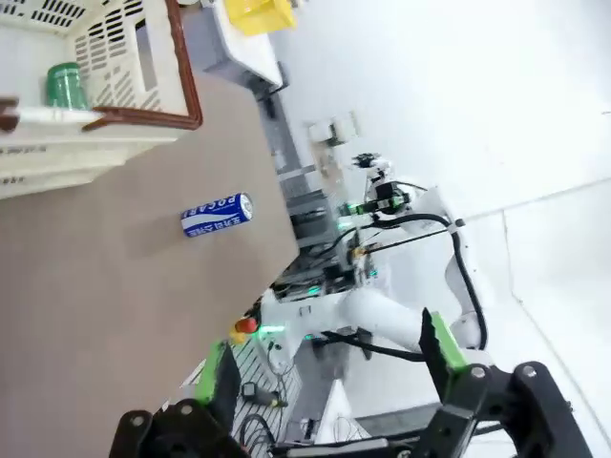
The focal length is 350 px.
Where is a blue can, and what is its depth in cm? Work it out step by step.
Position in the image: (227, 212)
Edges: (213, 202), (221, 229)
Span in pixels = √((221 − 213)² + (229 − 202)²) = 28 px
Actual span ≈ 5.0 cm
Distance = focal length × actual span / span in pixels = 350 × 5.0 / 28 = 62.5 cm
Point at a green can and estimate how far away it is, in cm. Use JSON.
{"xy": [64, 86], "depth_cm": 33.4}
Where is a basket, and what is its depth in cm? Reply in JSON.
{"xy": [126, 45], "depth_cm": 34.9}
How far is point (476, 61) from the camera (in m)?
3.010
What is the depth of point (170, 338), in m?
0.507
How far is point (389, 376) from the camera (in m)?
3.149
